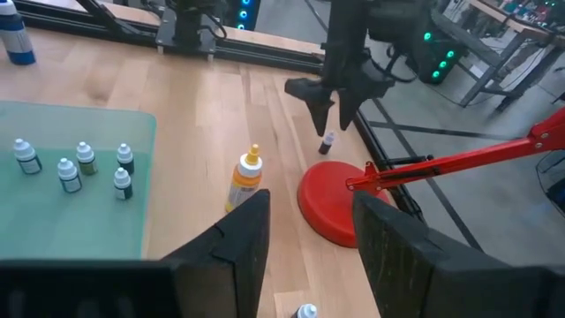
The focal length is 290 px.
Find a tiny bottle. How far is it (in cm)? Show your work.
Pixel: (245, 179)
Edge pixels: (233, 176), (259, 182)
Span in pixels = sqrt((259 - 233)**2 + (182 - 176)**2) = 27 px
True span ~ 3.2 cm
Depth = focal length * true span / span in pixels = 290 * 3.2 / 27 = 34.4 cm
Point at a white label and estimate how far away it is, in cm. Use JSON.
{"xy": [30, 166], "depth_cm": 34.1}
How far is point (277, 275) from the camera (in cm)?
35.1
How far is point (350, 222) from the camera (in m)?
0.406
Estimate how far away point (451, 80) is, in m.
3.687
